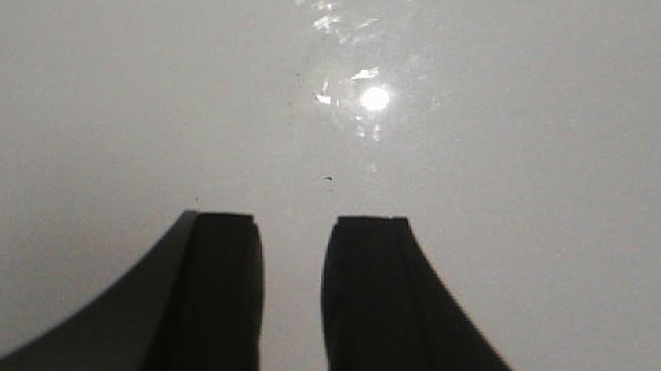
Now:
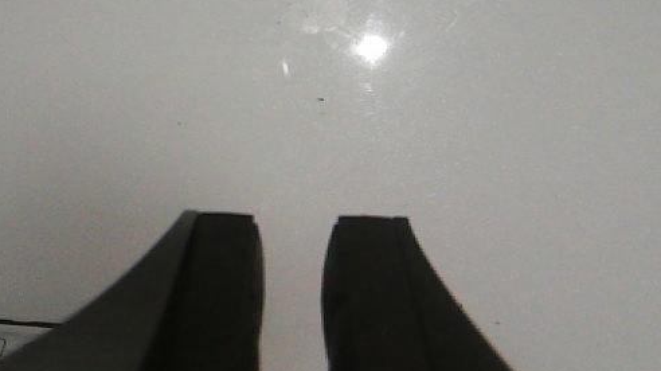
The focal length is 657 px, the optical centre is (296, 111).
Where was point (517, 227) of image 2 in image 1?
[514, 304]
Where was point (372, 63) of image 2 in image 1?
[378, 143]
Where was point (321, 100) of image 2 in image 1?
[330, 177]
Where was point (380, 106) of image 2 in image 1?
[385, 184]
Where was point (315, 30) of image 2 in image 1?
[324, 110]
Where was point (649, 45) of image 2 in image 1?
[635, 131]
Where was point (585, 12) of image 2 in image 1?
[574, 99]
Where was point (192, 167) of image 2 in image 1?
hidden
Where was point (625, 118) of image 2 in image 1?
[613, 201]
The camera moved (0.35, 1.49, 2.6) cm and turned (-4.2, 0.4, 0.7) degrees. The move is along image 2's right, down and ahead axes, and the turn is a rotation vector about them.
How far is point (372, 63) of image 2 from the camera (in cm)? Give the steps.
In image 1: (378, 143)
Lens distortion: small
With the camera's turn undone = (378, 143) rotated by (4.2, -0.4, -0.7) degrees = (373, 94)
Disparity in y = 94 - 63 = 31 px
Pixels from centre = 94 - 111 = -17 px
Depth = (focal length × move down - pixels from centre × move ahead) / disparity = (657 × 1.49 - (-17) × 2.6) / 31 = (978.93 - (-44.2)) / 31 = 1023.13 / 31 = 33.0 cm
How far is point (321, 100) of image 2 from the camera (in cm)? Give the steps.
In image 1: (330, 177)
Lens distortion: small
With the camera's turn undone = (330, 177) rotated by (4.2, -0.4, -0.7) degrees = (326, 128)
Disparity in y = 128 - 100 = 28 px
Pixels from centre = 128 - 111 = 17 px
Depth = (focal length × move down - pixels from centre × move ahead) / disparity = (657 × 1.49 - 17 × 2.6) / 28 = (978.93 - 44.2) / 28 = 934.73 / 28 = 33.4 cm
